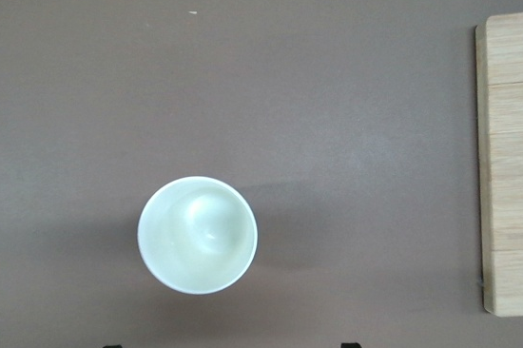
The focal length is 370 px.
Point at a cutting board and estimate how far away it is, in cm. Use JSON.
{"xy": [516, 45], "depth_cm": 28.2}
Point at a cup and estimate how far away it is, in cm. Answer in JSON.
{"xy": [198, 232], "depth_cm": 31.2}
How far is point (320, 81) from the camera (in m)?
0.30
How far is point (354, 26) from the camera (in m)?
0.30
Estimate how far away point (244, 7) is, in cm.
30.1
